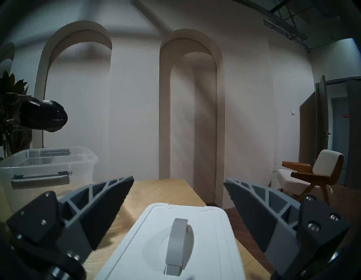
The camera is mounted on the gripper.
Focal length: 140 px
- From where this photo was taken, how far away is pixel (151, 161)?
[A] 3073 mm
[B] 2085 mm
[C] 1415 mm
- [C] 1415 mm
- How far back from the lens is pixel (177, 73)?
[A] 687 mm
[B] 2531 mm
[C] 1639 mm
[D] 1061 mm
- [C] 1639 mm
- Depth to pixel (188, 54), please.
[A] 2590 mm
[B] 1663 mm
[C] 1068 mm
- [B] 1663 mm
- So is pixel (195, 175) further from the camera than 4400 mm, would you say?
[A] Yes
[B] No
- [B] No
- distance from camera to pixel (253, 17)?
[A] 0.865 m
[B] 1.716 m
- [B] 1.716 m
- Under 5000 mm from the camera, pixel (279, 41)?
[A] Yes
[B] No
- [A] Yes
